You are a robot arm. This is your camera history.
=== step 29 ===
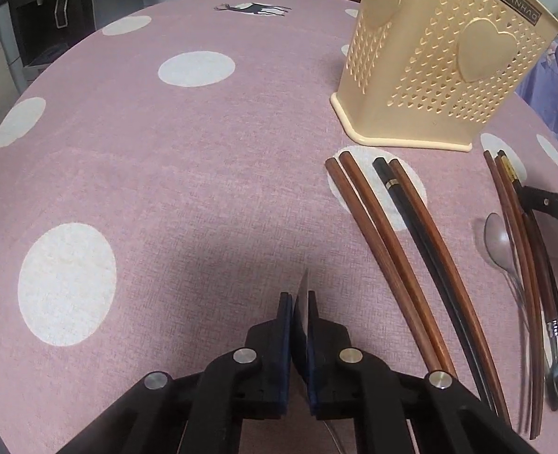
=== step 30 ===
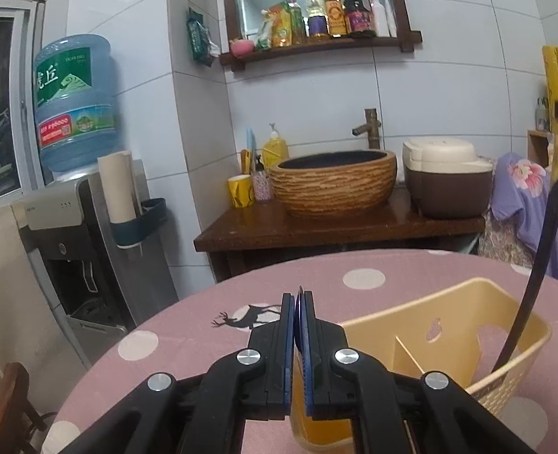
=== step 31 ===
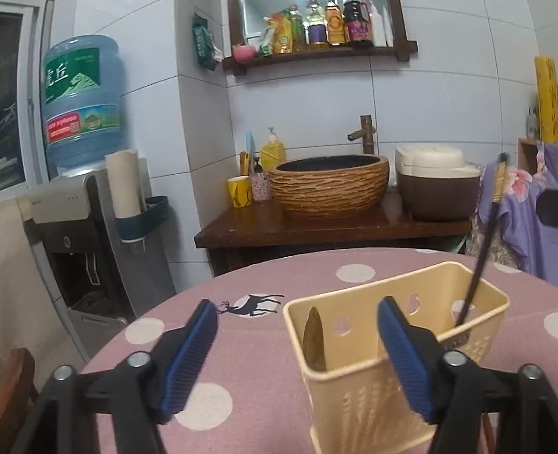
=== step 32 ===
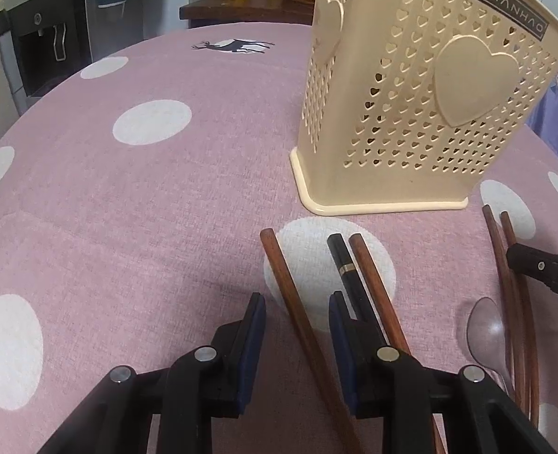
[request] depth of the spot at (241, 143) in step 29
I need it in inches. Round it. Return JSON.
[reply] {"estimate_in": 7}
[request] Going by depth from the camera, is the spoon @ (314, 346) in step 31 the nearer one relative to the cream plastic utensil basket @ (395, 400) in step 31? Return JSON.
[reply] {"estimate": false}
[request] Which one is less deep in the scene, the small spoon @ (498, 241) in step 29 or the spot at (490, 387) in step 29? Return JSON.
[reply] {"estimate": "spot at (490, 387) in step 29"}
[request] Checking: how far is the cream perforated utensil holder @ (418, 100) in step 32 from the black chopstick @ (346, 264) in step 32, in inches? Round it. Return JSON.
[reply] {"estimate_in": 3}
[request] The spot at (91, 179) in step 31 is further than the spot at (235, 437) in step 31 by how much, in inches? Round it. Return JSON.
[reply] {"estimate_in": 15}
